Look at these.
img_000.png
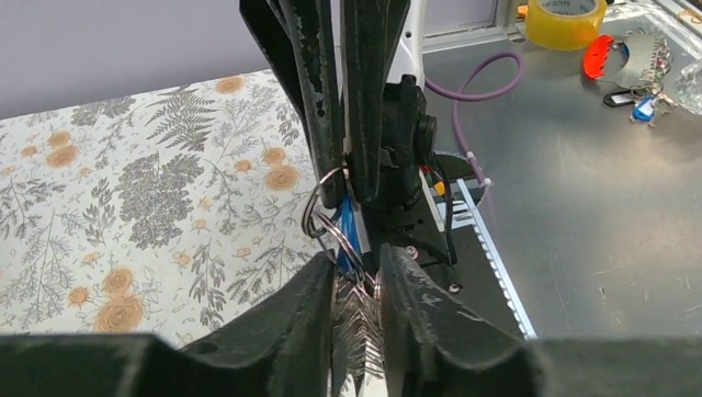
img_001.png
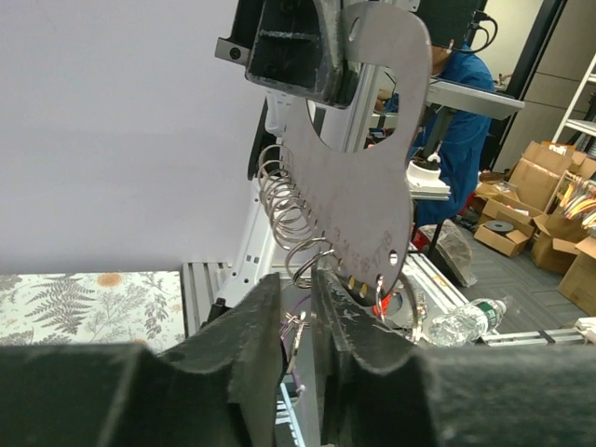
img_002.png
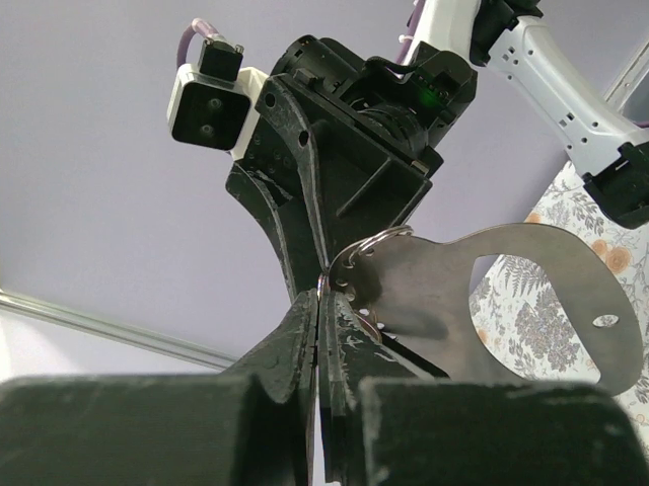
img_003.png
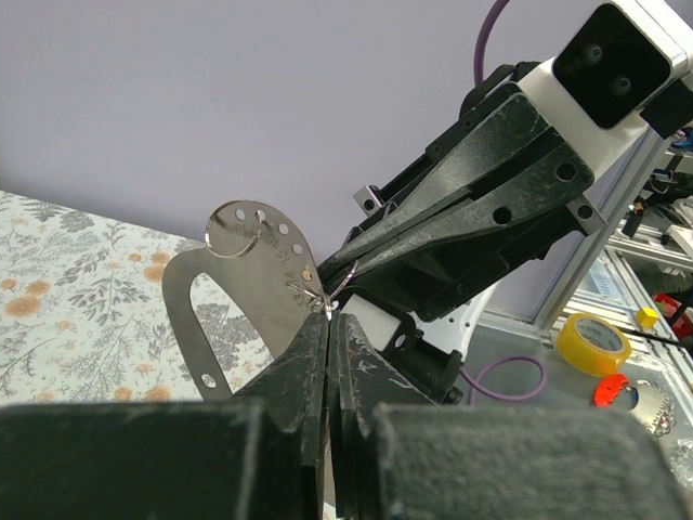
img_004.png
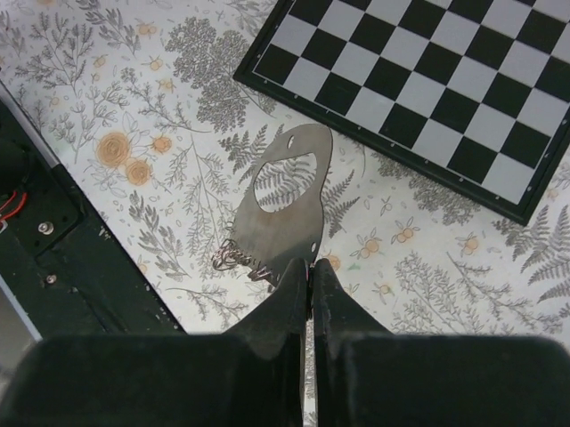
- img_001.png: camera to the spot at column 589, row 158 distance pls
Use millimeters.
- The spot at column 589, row 158 sits 3490 mm from the camera.
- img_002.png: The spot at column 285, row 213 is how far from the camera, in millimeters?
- Seen from the camera, the spot at column 285, row 213 lies at a depth of 228 mm.
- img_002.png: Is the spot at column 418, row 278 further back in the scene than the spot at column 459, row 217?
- No
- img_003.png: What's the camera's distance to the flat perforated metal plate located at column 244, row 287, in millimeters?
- In camera coordinates, the flat perforated metal plate located at column 244, row 287 has a depth of 169 mm.
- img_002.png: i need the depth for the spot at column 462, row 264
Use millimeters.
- From the lens, the spot at column 462, row 264 is about 171 mm away.
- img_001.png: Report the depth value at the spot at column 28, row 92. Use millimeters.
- The spot at column 28, row 92 lies at roughly 583 mm from the camera.
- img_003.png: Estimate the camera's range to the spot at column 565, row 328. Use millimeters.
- Measured from the camera, the spot at column 565, row 328 is 775 mm away.
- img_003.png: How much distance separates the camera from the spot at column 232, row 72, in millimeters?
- The distance from the camera to the spot at column 232, row 72 is 670 mm.
